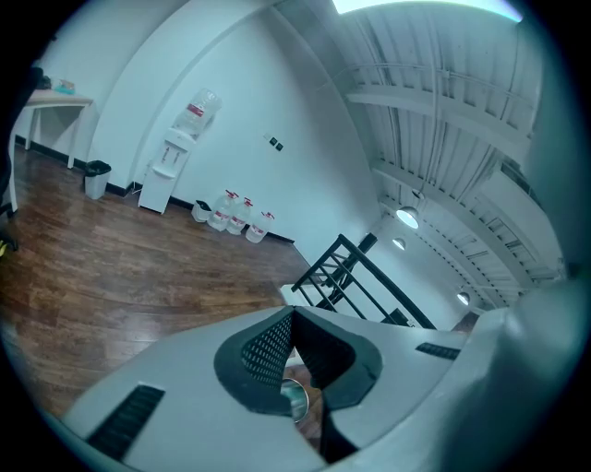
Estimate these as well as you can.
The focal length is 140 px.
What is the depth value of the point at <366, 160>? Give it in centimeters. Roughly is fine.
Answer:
273 centimeters.
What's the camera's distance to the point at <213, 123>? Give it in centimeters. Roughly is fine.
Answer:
115 centimeters.
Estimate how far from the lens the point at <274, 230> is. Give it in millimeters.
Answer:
2711 millimeters.
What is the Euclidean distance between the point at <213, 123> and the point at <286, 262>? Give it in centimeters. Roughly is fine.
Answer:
220 centimeters.
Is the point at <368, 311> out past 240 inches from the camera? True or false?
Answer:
False.
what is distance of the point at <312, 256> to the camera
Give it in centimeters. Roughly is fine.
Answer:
426 centimeters.
